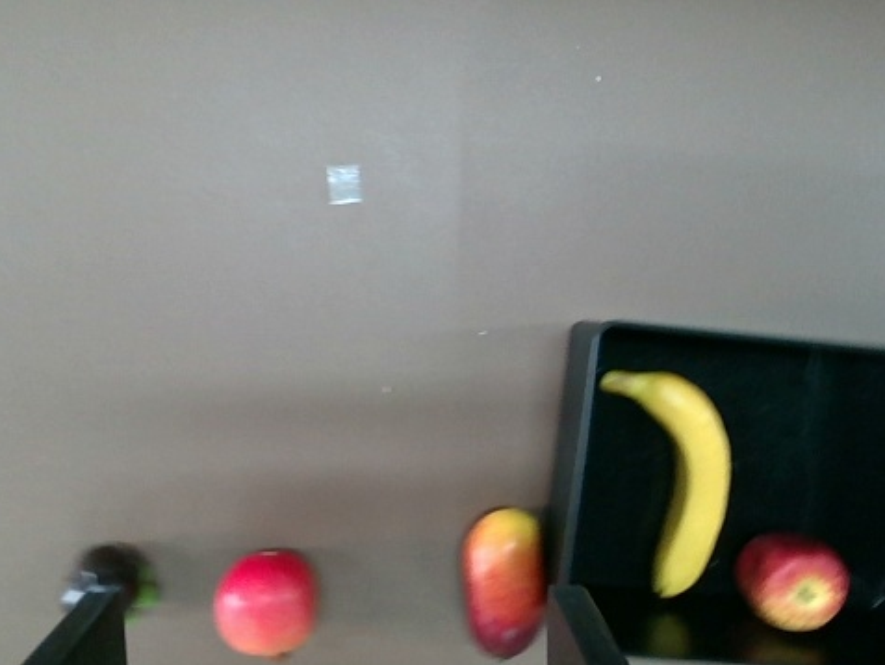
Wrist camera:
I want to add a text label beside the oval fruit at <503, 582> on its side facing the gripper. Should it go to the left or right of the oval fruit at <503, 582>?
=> Left.
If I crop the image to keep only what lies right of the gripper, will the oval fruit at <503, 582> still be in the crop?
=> Yes.
